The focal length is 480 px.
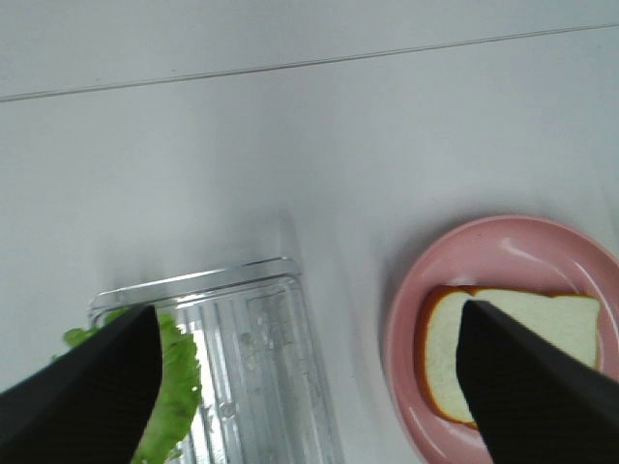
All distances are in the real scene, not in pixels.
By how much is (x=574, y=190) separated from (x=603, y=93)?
0.091 metres

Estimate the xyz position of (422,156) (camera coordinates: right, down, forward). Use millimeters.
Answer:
(92, -44, 384)

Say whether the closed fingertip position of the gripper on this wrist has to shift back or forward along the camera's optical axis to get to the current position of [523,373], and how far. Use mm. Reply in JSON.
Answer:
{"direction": "back", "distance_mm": 30}

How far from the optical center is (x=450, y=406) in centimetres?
33.4

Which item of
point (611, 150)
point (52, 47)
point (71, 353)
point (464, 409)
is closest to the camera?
point (71, 353)

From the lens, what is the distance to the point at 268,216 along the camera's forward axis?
1.187 ft

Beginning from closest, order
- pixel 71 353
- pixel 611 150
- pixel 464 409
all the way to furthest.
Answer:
pixel 71 353 < pixel 464 409 < pixel 611 150

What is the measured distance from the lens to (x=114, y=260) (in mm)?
343

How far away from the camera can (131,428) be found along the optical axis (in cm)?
10.2

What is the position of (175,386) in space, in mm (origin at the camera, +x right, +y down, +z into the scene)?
(-91, 121, 330)

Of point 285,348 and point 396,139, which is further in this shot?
point 396,139

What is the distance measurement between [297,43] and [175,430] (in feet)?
0.982

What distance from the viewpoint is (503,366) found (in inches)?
3.84

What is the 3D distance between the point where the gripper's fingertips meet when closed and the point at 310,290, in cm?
24.0

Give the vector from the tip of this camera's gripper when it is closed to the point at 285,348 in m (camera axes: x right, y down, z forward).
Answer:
(-0.016, 0.069, 0.230)

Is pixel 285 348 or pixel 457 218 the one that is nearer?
pixel 285 348

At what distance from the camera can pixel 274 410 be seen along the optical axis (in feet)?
1.127

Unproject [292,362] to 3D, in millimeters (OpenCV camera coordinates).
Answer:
(-11, 111, 350)

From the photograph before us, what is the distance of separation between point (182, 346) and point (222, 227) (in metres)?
0.088

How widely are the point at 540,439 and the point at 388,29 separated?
0.364m

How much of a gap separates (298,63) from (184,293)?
0.198 meters

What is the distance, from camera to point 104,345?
94mm

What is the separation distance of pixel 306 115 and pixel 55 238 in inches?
8.02

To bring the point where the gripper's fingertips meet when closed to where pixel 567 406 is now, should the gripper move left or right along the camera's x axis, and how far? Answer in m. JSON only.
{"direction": "right", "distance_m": 0.041}

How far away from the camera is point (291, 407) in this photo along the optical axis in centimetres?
34.5

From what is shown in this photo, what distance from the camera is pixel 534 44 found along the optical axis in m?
0.409

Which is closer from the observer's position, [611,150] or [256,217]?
[256,217]
